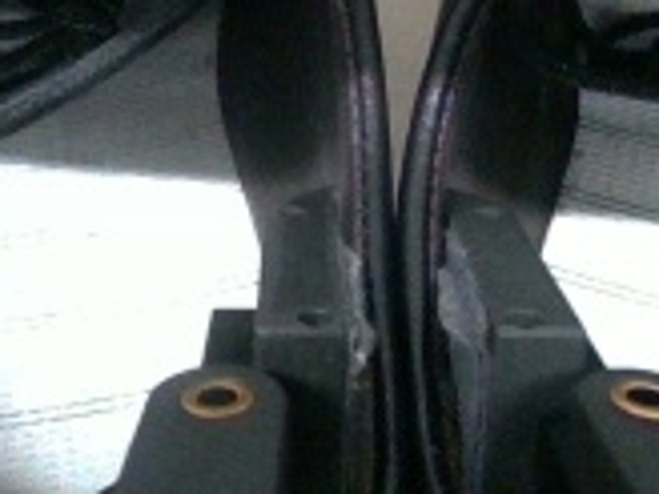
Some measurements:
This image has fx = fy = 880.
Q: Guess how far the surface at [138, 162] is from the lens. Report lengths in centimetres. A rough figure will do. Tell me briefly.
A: In camera coordinates, the surface at [138, 162] has a depth of 22 centimetres.
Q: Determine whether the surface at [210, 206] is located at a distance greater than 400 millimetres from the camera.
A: No.
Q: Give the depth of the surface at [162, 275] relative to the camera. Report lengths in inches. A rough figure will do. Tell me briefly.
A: Measured from the camera, the surface at [162, 275] is 8 inches away.
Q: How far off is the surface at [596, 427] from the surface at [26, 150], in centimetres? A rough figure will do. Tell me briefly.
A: Measured point to point, the surface at [26, 150] and the surface at [596, 427] are 19 centimetres apart.
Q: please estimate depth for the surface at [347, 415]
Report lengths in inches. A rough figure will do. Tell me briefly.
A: The surface at [347, 415] sits 3 inches from the camera.
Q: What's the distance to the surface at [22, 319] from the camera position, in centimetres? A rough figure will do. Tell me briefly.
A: The distance from the camera to the surface at [22, 319] is 20 centimetres.
